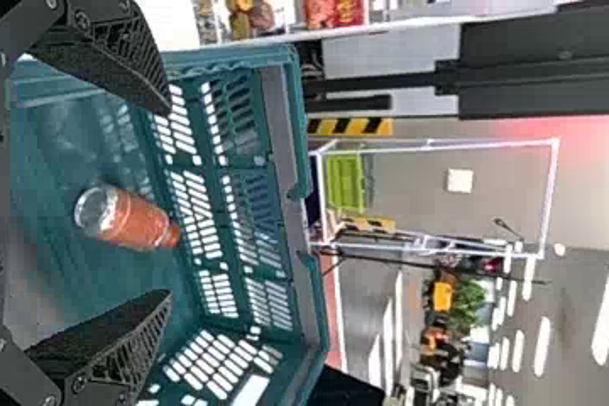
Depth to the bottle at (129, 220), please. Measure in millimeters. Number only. 425
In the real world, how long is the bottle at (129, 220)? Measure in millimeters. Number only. 139
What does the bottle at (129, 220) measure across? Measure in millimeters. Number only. 64
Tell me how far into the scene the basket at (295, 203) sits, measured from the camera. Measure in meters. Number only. 0.465
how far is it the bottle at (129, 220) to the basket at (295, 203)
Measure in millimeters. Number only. 196
